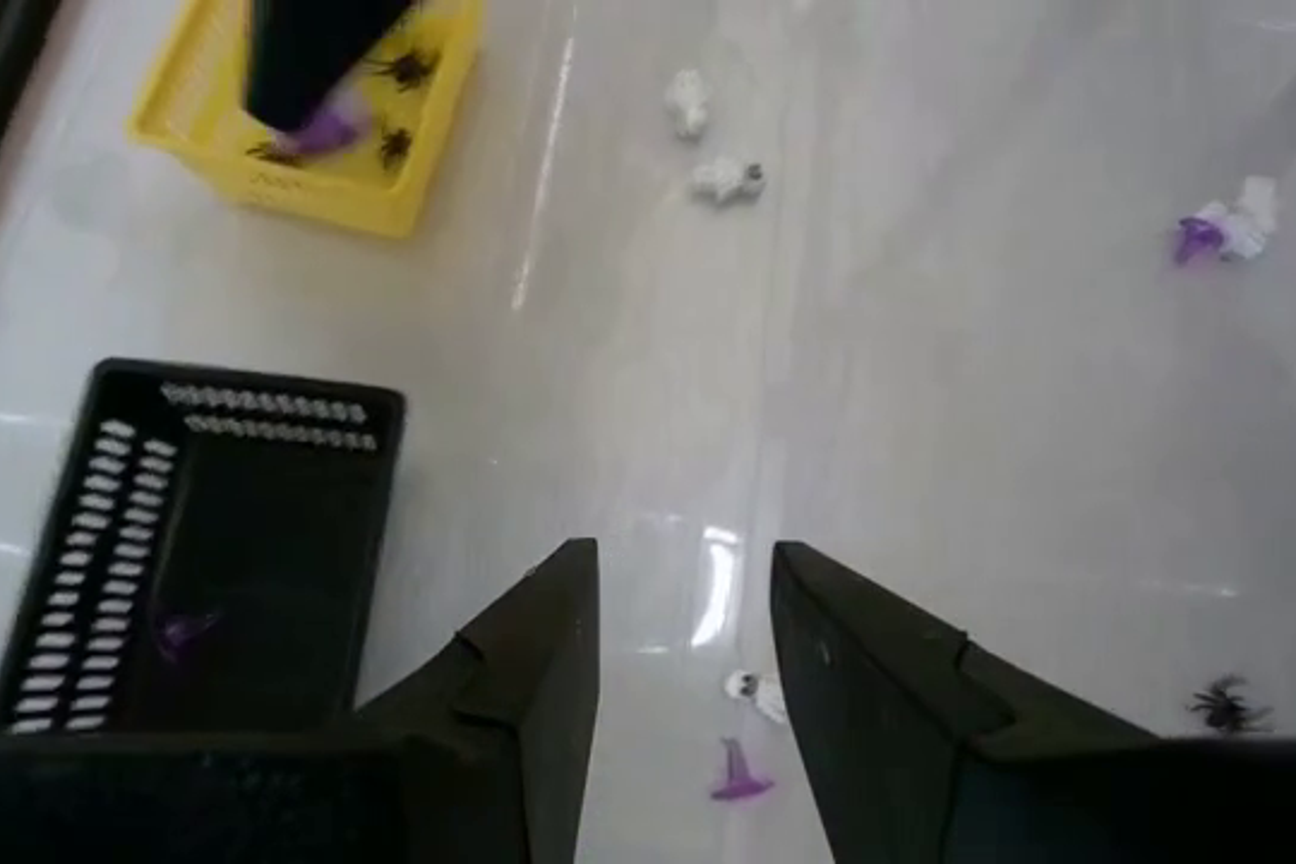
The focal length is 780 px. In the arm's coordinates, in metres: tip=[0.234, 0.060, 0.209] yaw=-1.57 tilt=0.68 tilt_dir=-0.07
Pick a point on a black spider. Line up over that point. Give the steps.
Black spider: pixel (1232, 718)
Where the gripper would land: (616, 660)
Offset right in the picture ≈ 0.261 m
Offset up in the picture ≈ -0.023 m
Picture right, in the arm's axes = (cos(yaw), sin(yaw)) = (cos(-1.57), sin(-1.57)) = (0.001, -1.000)
Picture up, in the arm's axes = (-sin(yaw), cos(yaw)) = (1.000, 0.001)
Move = offset right × picture right + offset up × picture up = 0.261 × (0.001, -1.000) + (-0.023) × (1.000, 0.001) = (-0.023, -0.261) m
Target = tip + move = (0.234, 0.060) + (-0.023, -0.261) = (0.211, -0.201) m
Length of the move = √((-0.023)² + (-0.261)²) = 0.262 m
Already lined up (within 0.02 m)? 0.262 ≥ 0.02, so no
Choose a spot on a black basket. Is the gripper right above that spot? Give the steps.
Black basket: pixel (198, 586)
Where the gripper would land: (616, 660)
Offset right in the picture ≈ -0.164 m
Offset up in the picture ≈ 0.026 m
Picture right, in the arm's axes = (cos(yaw), sin(yaw)) = (cos(-1.57), sin(-1.57)) = (0.001, -1.000)
Picture up, in the arm's axes = (-sin(yaw), cos(yaw)) = (1.000, 0.001)
Move = offset right × picture right + offset up × picture up = -0.164 × (0.001, -1.000) + 0.026 × (1.000, 0.001) = (0.026, 0.164) m
Target = tip + move = (0.234, 0.060) + (0.026, 0.164) = (0.260, 0.224) m
Length of the move = √(0.026² + 0.164²) = 0.166 m
Lined up (within 0.02 m)? 0.166 ≥ 0.02, so no
